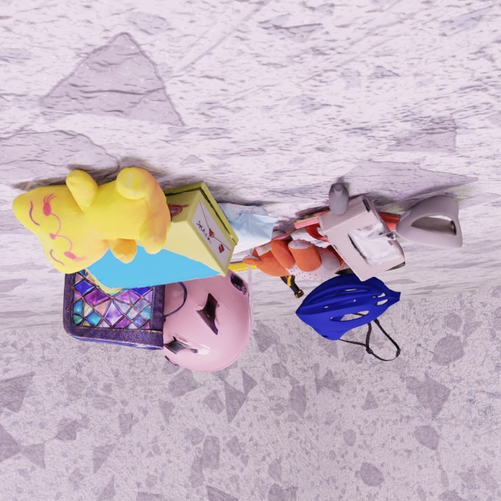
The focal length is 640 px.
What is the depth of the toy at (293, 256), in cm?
120.8
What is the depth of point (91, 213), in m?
0.77
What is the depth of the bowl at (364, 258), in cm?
141.4
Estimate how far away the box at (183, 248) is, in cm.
92.0
